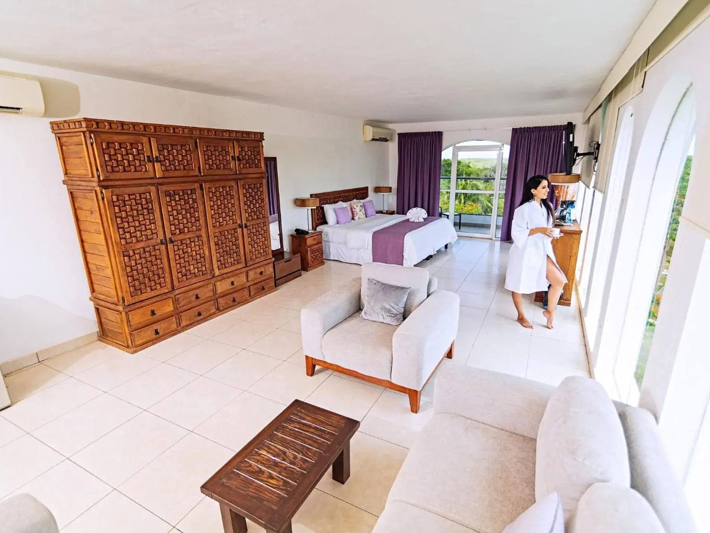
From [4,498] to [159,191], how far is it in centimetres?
240

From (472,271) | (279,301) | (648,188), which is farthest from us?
(472,271)

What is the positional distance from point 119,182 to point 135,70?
3.17 feet

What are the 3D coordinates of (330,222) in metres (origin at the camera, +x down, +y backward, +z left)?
(-0.79, -6.34, 0.43)

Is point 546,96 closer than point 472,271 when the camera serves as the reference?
Yes

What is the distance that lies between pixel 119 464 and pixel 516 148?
294 inches

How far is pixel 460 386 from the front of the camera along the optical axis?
5.78 ft

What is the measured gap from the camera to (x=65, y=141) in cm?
304

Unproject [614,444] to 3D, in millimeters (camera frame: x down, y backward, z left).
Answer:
(556, -1090, -812)

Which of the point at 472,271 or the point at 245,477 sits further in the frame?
the point at 472,271

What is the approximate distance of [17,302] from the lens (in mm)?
3065

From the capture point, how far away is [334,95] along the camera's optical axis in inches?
171

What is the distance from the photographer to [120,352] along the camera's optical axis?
3.35 metres

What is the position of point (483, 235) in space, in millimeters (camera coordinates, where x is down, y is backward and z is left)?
(-685, -7802, -2856)

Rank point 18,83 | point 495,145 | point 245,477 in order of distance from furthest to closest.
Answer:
1. point 495,145
2. point 18,83
3. point 245,477

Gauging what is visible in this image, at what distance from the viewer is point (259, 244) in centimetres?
451

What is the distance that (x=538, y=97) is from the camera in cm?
456

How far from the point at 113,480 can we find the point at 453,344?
254 cm

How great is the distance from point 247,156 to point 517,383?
3.71 metres

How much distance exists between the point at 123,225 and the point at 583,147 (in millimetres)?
7085

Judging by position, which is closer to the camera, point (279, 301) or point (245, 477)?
point (245, 477)

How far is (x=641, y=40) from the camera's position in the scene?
2047 mm

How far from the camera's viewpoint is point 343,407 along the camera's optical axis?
2504mm
